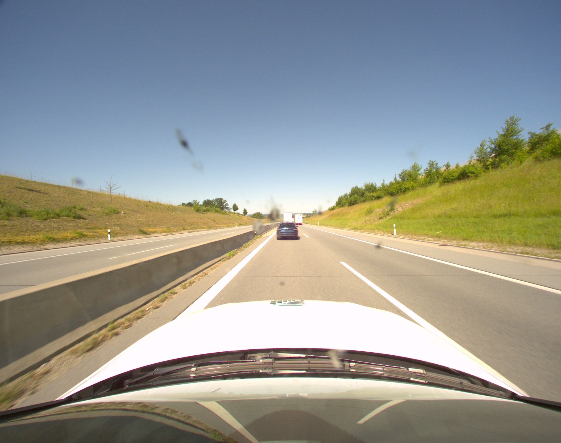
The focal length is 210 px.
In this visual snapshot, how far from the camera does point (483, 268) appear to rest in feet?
21.4

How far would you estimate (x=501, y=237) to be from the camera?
446 inches

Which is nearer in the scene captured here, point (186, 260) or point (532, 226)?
point (186, 260)

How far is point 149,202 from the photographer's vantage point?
47.5 m

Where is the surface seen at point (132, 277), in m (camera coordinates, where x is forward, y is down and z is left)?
(3.90, 1.05, 2.82)

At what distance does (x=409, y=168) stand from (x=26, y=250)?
51966 millimetres

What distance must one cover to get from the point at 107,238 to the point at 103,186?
14053 millimetres

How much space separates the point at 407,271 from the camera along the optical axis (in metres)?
6.19

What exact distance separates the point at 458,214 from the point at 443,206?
14.8 feet

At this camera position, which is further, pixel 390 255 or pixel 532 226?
pixel 532 226

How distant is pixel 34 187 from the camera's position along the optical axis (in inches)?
1004

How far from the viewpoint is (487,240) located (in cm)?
1181

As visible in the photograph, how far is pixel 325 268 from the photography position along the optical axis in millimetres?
6719

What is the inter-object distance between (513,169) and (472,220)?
30.0 feet

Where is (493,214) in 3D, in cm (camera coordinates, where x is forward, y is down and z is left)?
(1417, -35, -1410)

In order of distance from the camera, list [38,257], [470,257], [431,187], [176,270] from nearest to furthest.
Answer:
[176,270], [470,257], [38,257], [431,187]

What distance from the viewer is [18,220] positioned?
1718 centimetres

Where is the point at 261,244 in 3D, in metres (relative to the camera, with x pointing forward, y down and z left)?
(13.55, 1.57, 1.47)

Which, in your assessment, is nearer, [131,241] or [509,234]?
[509,234]

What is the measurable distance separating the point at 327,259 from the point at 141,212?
3878 cm

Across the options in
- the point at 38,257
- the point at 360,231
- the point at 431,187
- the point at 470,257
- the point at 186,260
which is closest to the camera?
the point at 186,260

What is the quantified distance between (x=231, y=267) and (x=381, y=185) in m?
52.0

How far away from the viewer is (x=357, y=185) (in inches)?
3004
